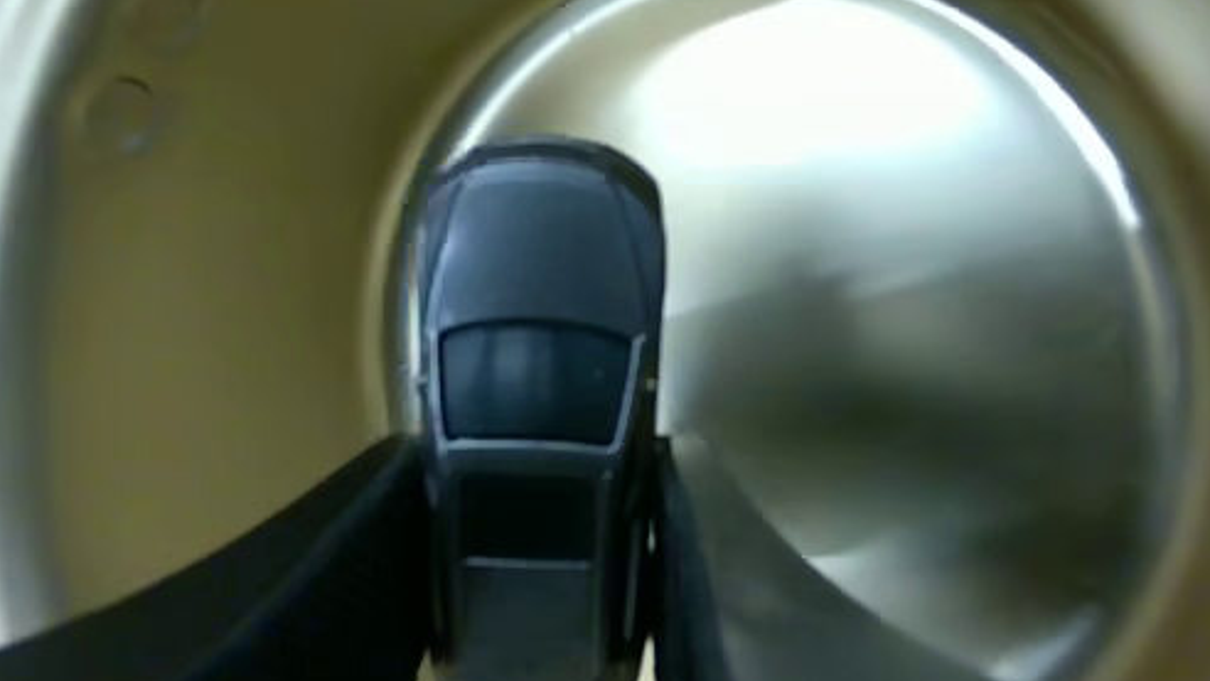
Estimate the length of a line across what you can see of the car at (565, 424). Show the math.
Physical size ≈ 2.4 cm
Edge pixels: (424, 424), (655, 424)
Size in the image = 655 - 424 = 231 px
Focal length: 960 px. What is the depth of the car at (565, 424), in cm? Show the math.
Depth = focal length × physical size / size in the image = 960 × 2.4 / 231 = 10.0 cm
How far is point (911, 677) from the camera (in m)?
0.06
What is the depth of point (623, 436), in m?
0.10
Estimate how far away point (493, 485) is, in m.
0.10
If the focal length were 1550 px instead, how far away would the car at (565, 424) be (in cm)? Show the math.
Depth = focal length × physical size / size in the image = 1550 × 2.4 / 231 = 16.1 cm
